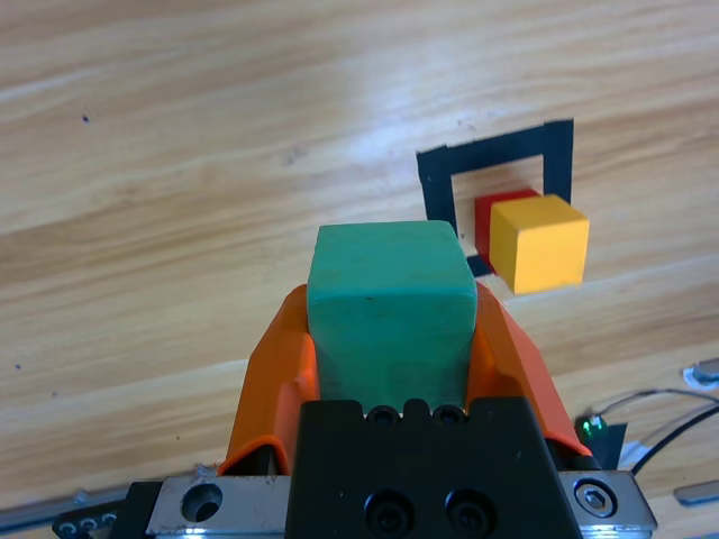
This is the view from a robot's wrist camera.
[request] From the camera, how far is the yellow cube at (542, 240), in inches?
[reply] 9.0 inches.
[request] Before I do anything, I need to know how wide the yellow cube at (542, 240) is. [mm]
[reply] 54 millimetres.
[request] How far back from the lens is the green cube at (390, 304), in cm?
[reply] 10.6 centimetres.
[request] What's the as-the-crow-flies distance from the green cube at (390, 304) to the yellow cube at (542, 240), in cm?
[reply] 15.2 centimetres.
